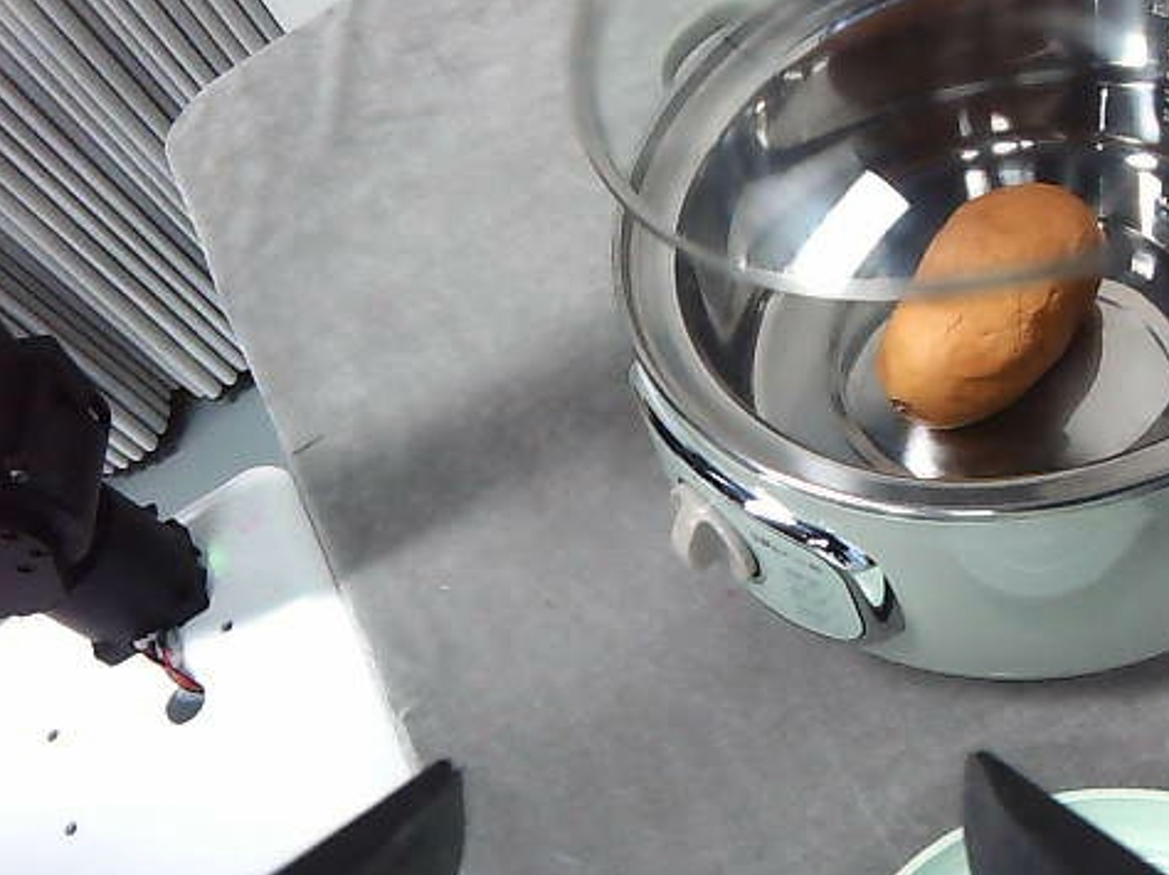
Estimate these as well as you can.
Taking its longest dimension, the potato measures about 8.9 cm.
Measured from the camera, the potato is 35.5 cm away.
To fit around the potato, the fingers should spread 5.7 cm.
